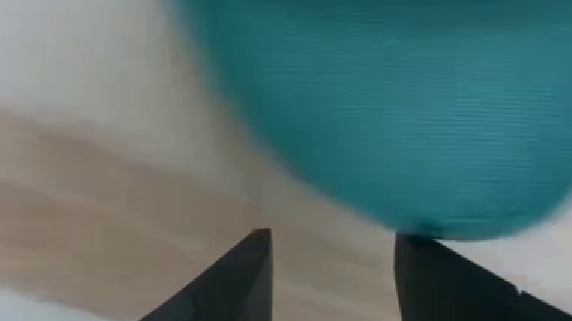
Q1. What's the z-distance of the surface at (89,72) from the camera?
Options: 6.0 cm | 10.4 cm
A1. 10.4 cm

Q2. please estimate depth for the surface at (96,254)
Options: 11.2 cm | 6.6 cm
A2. 11.2 cm

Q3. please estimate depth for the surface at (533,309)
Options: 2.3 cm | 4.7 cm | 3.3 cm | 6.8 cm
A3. 6.8 cm

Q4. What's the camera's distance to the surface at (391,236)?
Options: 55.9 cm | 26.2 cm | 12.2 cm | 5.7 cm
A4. 12.2 cm

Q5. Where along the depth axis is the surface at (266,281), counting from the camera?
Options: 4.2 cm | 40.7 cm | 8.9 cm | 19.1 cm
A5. 8.9 cm

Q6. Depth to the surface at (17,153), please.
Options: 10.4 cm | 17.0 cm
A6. 10.4 cm

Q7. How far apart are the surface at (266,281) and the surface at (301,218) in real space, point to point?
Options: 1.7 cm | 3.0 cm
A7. 3.0 cm

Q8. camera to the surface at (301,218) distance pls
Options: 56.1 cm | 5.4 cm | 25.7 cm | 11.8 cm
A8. 11.8 cm

